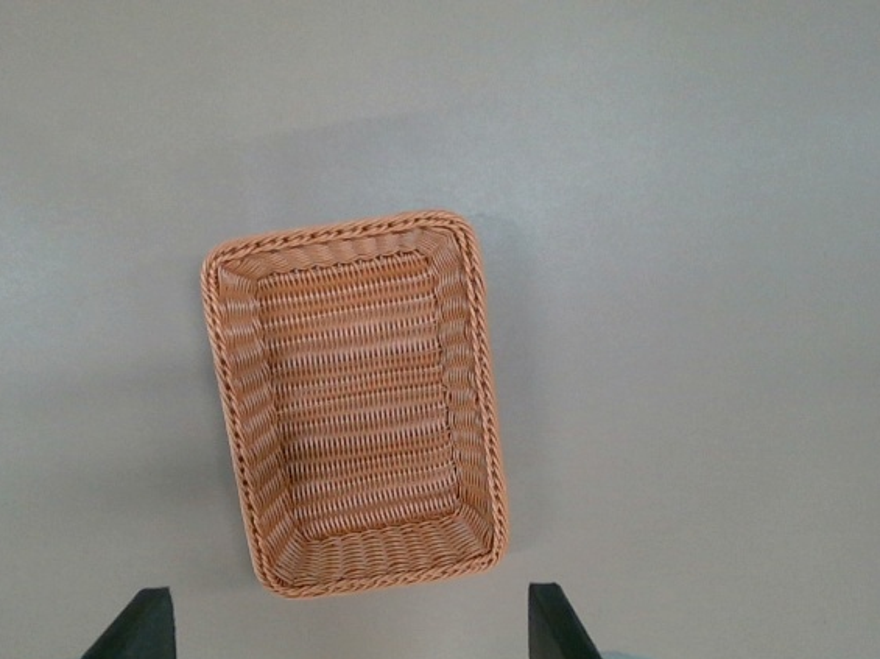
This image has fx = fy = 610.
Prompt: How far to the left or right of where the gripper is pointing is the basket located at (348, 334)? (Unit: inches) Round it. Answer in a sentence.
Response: The side offset from the fingertips to the basket located at (348, 334) works out to 1 inch to the left.

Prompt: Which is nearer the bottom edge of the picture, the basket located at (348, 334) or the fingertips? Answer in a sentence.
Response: The fingertips are nearer the bottom of the picture than the basket located at (348, 334).

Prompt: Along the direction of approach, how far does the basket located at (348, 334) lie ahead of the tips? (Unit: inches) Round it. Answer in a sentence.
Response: The basket located at (348, 334) lies ahead of the gripper tips, along the gripper axis, by 17 inches.

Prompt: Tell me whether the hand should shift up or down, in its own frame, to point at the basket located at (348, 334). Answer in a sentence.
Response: To aim directly at the basket located at (348, 334), the end effector must shift, in its own frame, up.

